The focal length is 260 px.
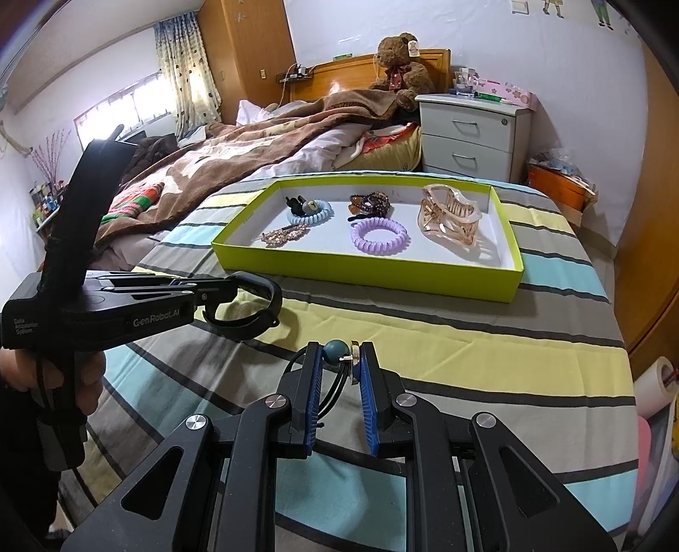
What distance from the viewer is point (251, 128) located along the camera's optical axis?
1.265 metres

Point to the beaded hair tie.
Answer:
(337,351)

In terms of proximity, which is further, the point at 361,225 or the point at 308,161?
the point at 308,161

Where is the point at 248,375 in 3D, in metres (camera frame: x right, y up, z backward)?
(-0.061, -0.062, -0.165)

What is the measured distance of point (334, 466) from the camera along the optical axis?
0.116 meters

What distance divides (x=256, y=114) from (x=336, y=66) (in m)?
0.686

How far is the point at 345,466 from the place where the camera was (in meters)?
0.115

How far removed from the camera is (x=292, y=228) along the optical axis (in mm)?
278

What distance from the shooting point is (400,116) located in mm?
945

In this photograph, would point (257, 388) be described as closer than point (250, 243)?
Yes

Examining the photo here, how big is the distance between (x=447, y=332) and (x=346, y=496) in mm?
121

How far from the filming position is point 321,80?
1.503 metres

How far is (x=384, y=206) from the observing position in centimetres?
26.4

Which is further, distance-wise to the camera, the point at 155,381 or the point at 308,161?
the point at 308,161

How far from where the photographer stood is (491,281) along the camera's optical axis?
162mm

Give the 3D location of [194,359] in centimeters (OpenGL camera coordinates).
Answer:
(-11.3, -5.8, -17.9)

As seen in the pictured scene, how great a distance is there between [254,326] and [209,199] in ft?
1.208

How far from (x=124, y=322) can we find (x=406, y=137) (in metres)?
1.082
